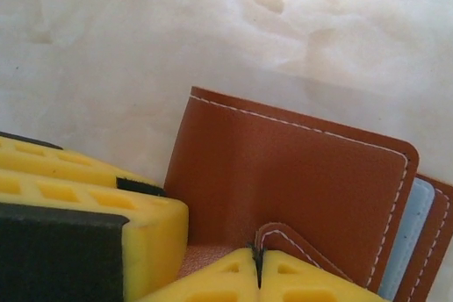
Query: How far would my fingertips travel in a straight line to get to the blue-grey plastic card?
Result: 1.9 inches
